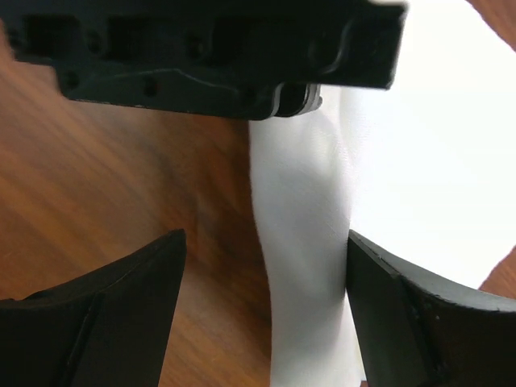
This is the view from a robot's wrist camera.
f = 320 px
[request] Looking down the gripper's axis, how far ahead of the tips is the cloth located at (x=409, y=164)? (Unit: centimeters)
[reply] 3.9cm
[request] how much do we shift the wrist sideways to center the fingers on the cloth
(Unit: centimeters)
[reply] right 7.8cm
